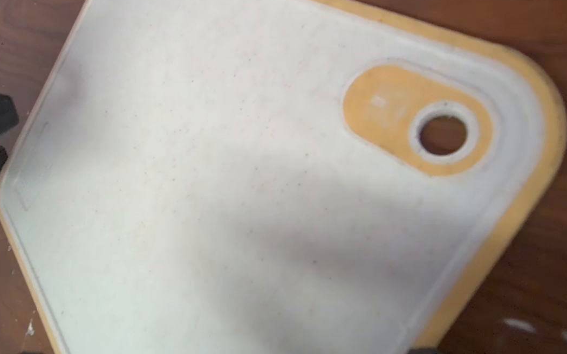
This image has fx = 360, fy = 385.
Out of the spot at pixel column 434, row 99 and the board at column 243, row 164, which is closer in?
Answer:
The spot at pixel column 434, row 99
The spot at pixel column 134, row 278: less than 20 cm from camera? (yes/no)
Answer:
Yes
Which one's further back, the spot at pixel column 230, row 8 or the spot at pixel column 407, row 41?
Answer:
The spot at pixel column 230, row 8
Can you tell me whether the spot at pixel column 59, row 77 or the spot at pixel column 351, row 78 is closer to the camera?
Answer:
The spot at pixel column 351, row 78
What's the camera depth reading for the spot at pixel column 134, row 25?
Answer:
19.7 cm
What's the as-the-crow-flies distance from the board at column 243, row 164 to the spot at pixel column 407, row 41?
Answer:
7.0 cm
